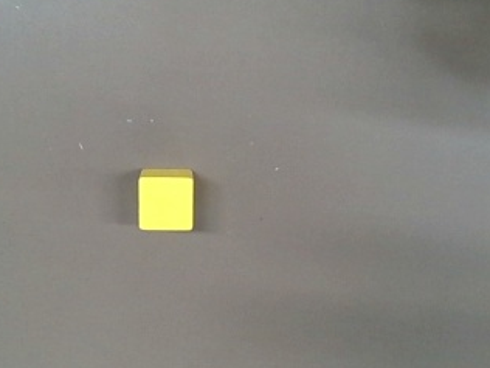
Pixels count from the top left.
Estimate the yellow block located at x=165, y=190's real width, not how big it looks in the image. About 49 millimetres
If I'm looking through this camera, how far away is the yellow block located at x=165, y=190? About 546 millimetres
